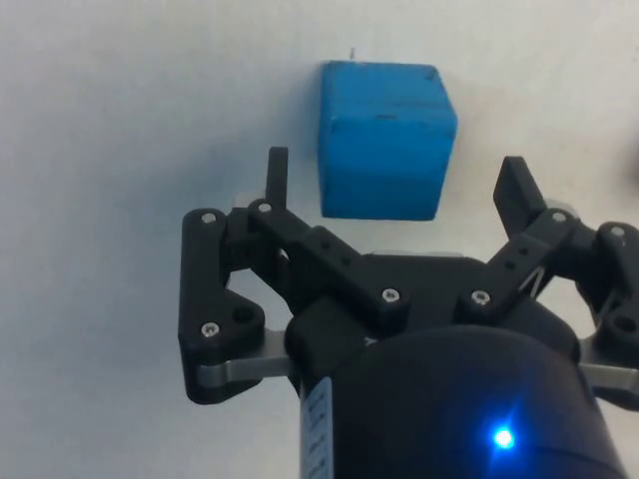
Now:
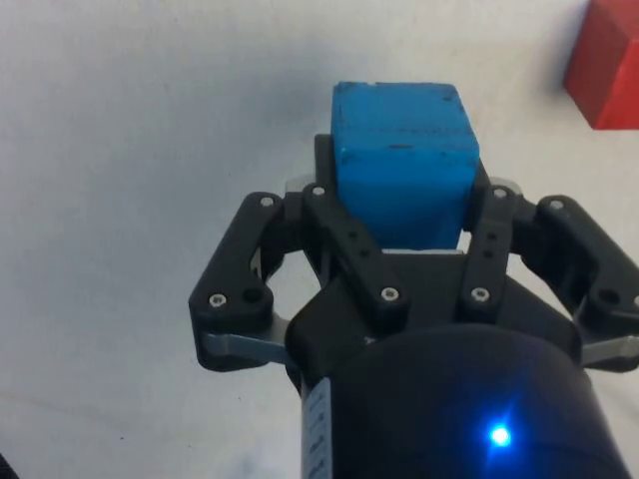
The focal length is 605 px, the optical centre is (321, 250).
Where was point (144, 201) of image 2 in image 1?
[170, 272]
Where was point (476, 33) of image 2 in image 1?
[565, 113]
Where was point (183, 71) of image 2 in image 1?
[232, 137]
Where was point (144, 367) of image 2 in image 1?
[146, 445]
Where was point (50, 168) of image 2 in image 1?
[68, 233]
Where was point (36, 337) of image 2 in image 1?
[30, 410]
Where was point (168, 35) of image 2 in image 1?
[221, 98]
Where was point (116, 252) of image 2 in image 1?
[131, 325]
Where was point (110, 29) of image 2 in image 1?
[155, 87]
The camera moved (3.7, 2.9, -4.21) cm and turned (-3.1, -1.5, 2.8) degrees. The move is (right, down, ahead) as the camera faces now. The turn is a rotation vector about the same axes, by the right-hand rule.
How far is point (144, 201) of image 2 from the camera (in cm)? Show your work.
Same point in image 1: (170, 272)
Lens distortion: small
With the camera's turn undone = (170, 272) rotated by (3.1, 1.5, -2.8) degrees = (187, 246)
Disparity in y = 246 − 201 = 45 px
Pixels from centre = 246 − 250 = -4 px
Depth = (focal length × move down − pixels from centre × move ahead) ÷ disparity = (605 × 2.9 − (-4) × (-4.21)) ÷ 45 = (1754.5 − 16.84) ÷ 45 = 1737.66 ÷ 45 = 38.6 cm
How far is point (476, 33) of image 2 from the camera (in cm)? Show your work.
Same point in image 1: (565, 113)
Lens distortion: small
With the camera's turn undone = (565, 113) rotated by (3.1, 1.5, -2.8) degrees = (579, 64)
Disparity in x = 579 − 476 = 103 px
Pixels from centre = 579 − 321 = 258 px
Depth = (focal length × move right − pixels from centre × move ahead) ÷ disparity = (605 × 3.7 − 258 × (-4.21)) ÷ 103 = (2238.5 − (-1086.18)) ÷ 103 = 3324.68 ÷ 103 = 32.3 cm
